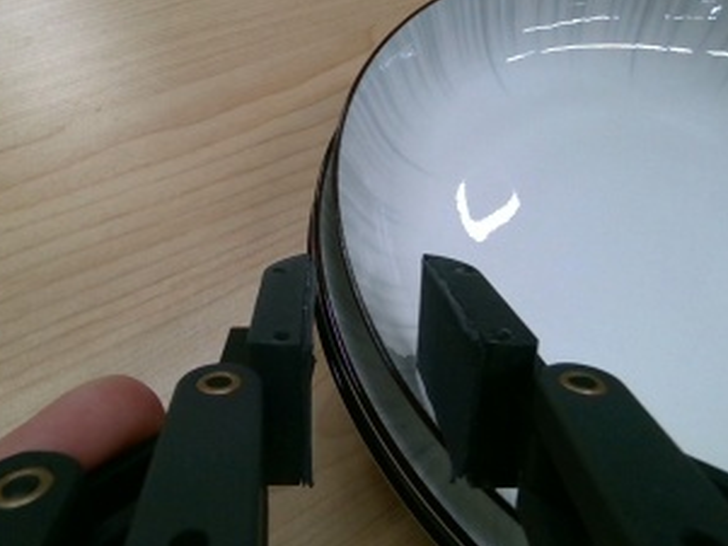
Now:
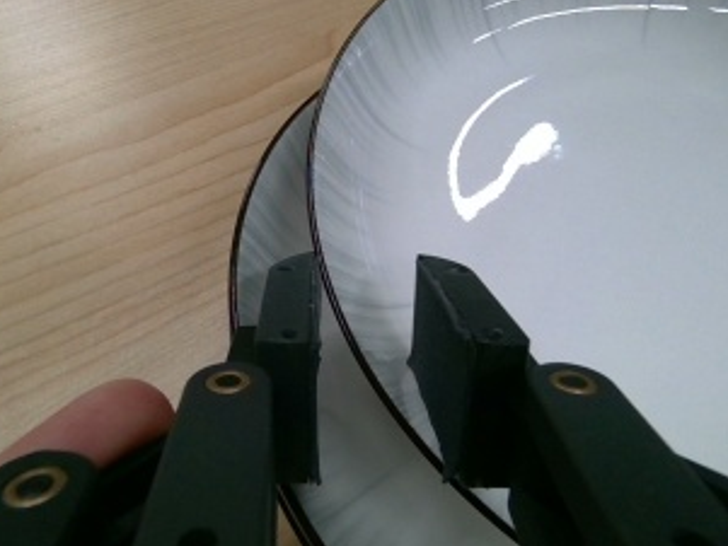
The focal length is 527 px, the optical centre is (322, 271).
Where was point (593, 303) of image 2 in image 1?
[629, 283]
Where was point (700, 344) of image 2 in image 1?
out of view
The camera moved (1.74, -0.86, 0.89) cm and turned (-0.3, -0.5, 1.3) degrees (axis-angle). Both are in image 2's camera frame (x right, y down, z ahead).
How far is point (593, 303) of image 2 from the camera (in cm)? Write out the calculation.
Match in image 1: (629, 283)
Lens distortion: small
With the camera's turn undone = (629, 283) rotated by (0.3, 0.5, -1.3) degrees = (635, 273)
Parallax in x = 635 - 593 = 42 px
Pixels from centre = 635 - 322 = 313 px
Depth = (focal length * move right - pixels from centre * move ahead) / parallax = (527 * 1.74 - 313 * 0.89) / 42 = (916.98 - 278.57) / 42 = 638.41 / 42 = 15.2 cm
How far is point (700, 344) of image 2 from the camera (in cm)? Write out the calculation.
Match in image 1: out of view, so can't triangulate
Depth ≈ 14.1 cm
